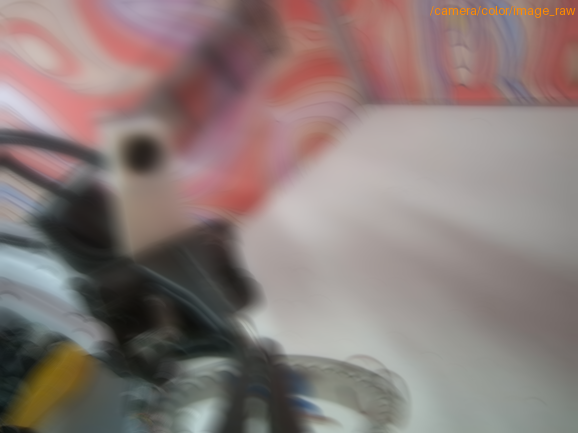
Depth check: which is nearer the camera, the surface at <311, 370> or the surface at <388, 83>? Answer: The surface at <311, 370>.
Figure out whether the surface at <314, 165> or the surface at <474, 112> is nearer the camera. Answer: The surface at <474, 112>.
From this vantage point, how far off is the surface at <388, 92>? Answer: 692 millimeters.
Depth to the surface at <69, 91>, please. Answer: 475 millimeters.
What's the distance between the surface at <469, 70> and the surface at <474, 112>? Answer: 77 millimeters.
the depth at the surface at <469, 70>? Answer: 497 millimeters.
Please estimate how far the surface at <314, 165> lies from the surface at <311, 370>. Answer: 614 millimeters.
